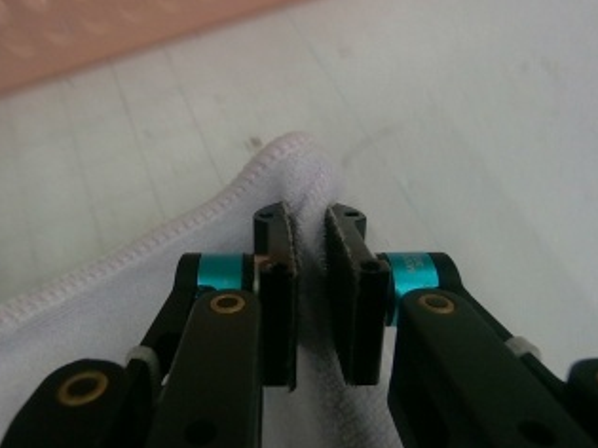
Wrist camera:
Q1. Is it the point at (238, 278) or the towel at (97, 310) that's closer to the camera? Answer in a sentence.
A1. Comparing the point at (238, 278) and the towel at (97, 310), the smaller distance from the camera belongs to the point at (238, 278).

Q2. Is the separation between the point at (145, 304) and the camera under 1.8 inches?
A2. No

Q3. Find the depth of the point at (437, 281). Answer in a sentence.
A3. The camera depth at the point at (437, 281) is 3.2 inches.

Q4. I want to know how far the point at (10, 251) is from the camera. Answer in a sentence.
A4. The point at (10, 251) is at a depth of 5.4 inches.

